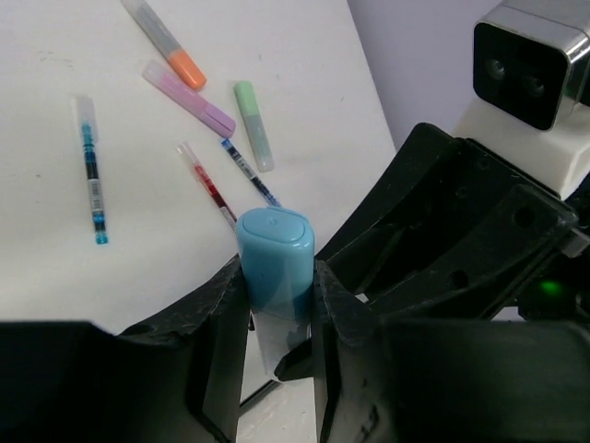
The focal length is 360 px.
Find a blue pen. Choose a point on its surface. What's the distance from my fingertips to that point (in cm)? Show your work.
Where the fingertips would meet: at (280, 265), depth ≈ 14.9 cm
Blue pen: at (87, 119), depth ≈ 33.8 cm
Forward = object depth - fingertip depth = 33.8 - 14.9 = 18.9 cm
Right of the fingertips ≈ -19.0 cm
Down from the fingertips ≈ -11.6 cm
Distance = sqrt(forward^2 + right^2 + down^2) = sqrt(18.9^2 + (-19.0)^2 + (-11.6)^2) = 29.2 cm
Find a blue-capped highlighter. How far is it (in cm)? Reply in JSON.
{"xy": [275, 235], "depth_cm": 10.6}
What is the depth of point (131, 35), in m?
0.39
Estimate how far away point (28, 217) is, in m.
0.29
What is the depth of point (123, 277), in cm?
33.5
